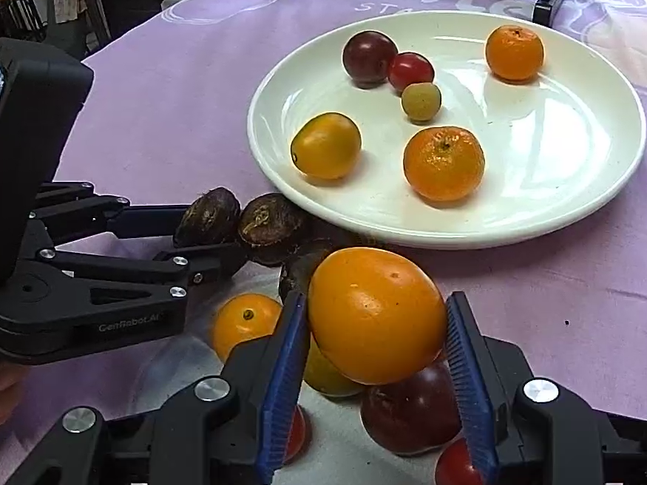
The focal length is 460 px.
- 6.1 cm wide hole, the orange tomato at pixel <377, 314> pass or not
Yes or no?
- Yes
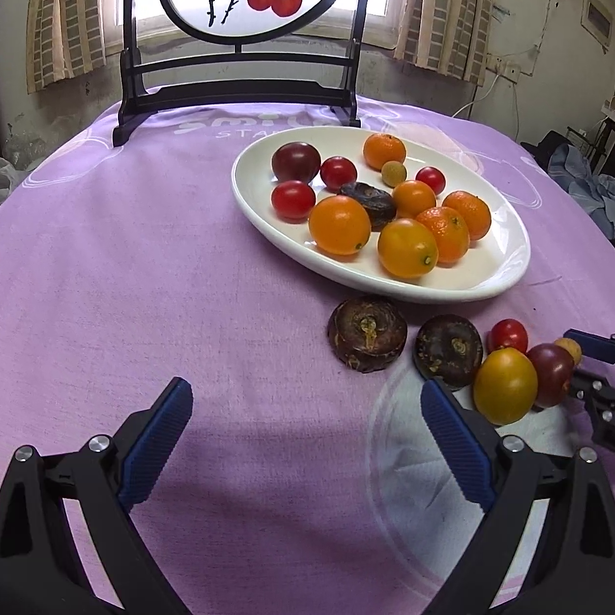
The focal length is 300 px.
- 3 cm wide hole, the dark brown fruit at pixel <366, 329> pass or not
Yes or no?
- No
